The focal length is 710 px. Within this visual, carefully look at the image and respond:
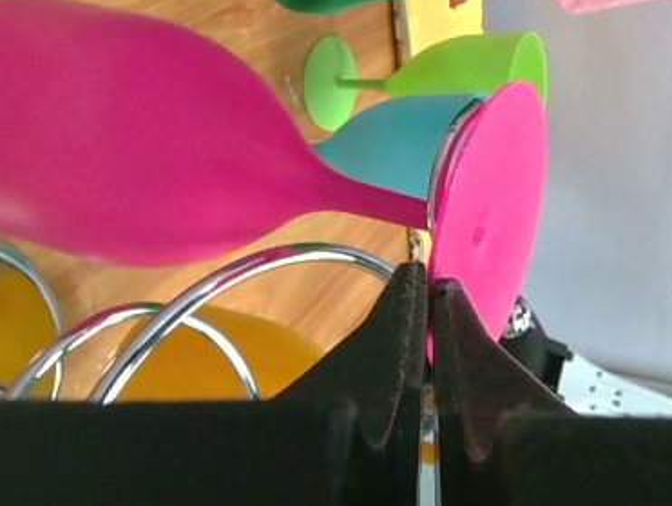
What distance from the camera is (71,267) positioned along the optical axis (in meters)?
0.393

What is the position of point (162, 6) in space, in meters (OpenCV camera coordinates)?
(-0.100, -0.143, 0.413)

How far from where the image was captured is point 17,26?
8.35 inches

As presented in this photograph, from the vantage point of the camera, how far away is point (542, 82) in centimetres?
50.6

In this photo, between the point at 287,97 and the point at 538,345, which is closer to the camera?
the point at 287,97

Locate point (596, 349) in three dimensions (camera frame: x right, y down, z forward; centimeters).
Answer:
(38.8, 14.4, 102.9)

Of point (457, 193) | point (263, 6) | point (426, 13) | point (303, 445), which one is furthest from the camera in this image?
point (426, 13)

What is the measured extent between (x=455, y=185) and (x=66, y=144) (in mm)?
110

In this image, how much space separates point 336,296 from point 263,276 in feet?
0.337

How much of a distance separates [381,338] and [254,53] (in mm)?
417

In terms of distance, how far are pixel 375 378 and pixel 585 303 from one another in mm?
984

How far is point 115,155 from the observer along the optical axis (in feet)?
0.633

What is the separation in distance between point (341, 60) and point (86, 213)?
399 millimetres

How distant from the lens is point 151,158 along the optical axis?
0.192 meters

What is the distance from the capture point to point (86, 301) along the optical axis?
1.328ft

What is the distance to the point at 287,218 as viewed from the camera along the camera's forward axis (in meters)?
0.197

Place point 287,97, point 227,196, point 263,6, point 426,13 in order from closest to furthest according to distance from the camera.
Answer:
point 227,196 → point 263,6 → point 287,97 → point 426,13

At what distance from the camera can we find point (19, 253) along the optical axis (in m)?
0.355

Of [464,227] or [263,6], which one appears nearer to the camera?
[464,227]

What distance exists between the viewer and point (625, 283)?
0.946 m

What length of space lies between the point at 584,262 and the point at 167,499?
99.8cm

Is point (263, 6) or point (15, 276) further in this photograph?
point (263, 6)

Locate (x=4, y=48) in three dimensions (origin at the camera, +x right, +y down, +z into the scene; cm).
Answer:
(-9.2, -5.8, 20.6)
